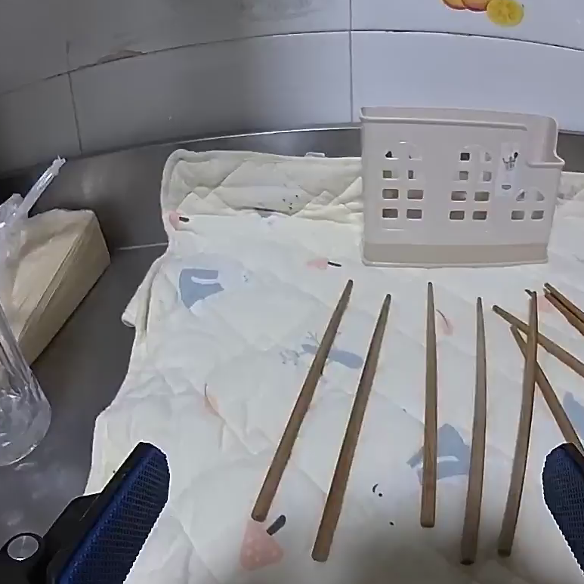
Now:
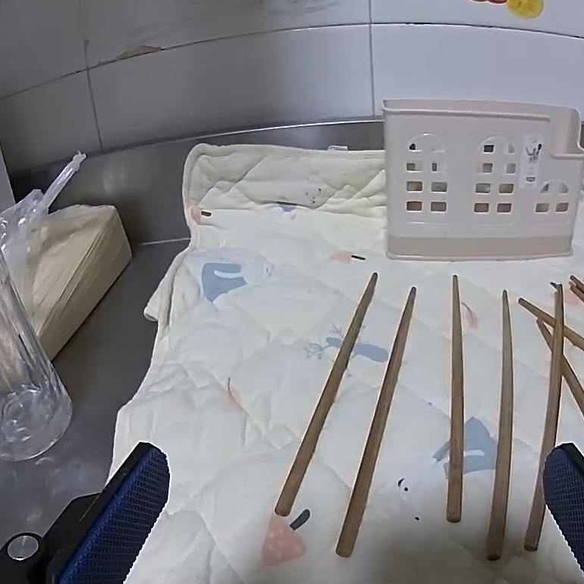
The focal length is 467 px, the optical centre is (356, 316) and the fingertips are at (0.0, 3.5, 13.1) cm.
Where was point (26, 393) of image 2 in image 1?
[5, 398]
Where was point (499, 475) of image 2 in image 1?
[473, 481]
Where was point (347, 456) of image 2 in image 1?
[322, 462]
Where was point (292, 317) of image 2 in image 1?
[269, 323]
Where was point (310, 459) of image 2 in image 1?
[286, 464]
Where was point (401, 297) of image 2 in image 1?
[376, 304]
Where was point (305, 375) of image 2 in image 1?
[281, 381]
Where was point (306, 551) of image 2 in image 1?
[283, 555]
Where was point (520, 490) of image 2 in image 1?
[493, 496]
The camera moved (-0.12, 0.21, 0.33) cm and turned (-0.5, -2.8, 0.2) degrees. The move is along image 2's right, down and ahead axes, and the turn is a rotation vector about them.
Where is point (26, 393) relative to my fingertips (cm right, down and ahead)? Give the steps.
In image 1: (5, 398)
Lens distortion: too large to triangulate
Depth ≈ 26.1 cm
Right of the camera ≈ -22.9 cm
Down from the camera ≈ 5.3 cm
Offset = (right, down, depth) - fingertips = (-22.9, 5.3, 26.1) - (0.0, 3.5, 13.1) = (-22.9, 1.8, 13.0) cm
Between the fingers? no
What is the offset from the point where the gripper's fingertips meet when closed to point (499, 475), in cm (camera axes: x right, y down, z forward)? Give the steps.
In image 1: (473, 481)
Lens distortion: too large to triangulate
Depth ≈ 23.3 cm
Right of the camera ≈ 7.8 cm
Down from the camera ≈ 8.6 cm
Offset = (right, down, depth) - fingertips = (7.8, 8.6, 23.3) - (0.0, 3.5, 13.1) = (7.8, 5.1, 10.2) cm
Between the fingers? no
